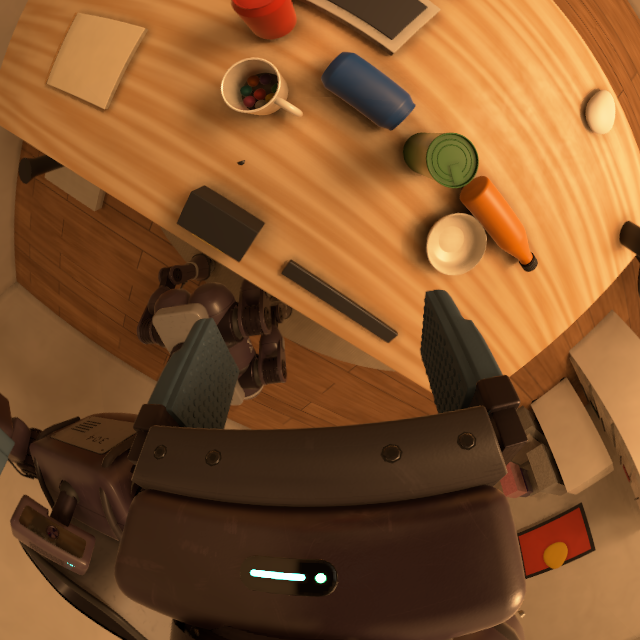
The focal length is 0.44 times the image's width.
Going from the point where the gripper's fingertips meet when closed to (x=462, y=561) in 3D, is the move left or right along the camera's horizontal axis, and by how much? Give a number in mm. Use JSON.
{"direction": "right", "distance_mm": 26}

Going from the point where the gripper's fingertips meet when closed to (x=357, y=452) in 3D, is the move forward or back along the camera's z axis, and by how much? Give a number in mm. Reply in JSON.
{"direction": "back", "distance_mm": 73}

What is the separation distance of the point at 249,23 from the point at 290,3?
0.184ft

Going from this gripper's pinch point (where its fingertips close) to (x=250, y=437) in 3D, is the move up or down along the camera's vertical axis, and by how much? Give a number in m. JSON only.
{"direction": "down", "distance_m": 0.022}

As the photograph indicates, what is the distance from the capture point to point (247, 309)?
2.730 ft

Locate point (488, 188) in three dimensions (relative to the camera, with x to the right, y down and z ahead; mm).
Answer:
(245, -191, 331)

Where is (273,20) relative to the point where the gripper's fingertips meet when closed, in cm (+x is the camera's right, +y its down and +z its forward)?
(-5.5, -36.1, 6.5)

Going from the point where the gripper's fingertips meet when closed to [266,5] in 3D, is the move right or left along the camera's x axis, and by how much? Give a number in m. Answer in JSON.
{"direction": "left", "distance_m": 0.058}

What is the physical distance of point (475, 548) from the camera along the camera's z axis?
3.5 cm

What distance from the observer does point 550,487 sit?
1.388 meters

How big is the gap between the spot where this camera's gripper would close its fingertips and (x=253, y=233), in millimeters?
305

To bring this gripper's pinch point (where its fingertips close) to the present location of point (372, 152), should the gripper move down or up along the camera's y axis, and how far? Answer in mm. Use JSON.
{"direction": "up", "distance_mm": 257}

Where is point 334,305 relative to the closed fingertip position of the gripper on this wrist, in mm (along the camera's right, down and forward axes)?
(26, -34, 388)

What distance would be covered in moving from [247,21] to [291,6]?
0.192 ft

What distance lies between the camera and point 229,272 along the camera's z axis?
1321 millimetres

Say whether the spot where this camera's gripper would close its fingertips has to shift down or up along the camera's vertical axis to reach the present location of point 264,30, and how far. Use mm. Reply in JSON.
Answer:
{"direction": "up", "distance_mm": 376}

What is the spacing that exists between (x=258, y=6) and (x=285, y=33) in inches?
3.89

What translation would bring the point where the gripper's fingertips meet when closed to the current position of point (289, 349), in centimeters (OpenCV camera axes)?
(-17.5, 16.1, 147.8)

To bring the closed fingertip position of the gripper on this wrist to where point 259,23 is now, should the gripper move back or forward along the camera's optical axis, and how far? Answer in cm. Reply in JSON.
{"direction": "forward", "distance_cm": 6.6}

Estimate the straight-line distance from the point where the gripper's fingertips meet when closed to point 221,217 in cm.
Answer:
32.1
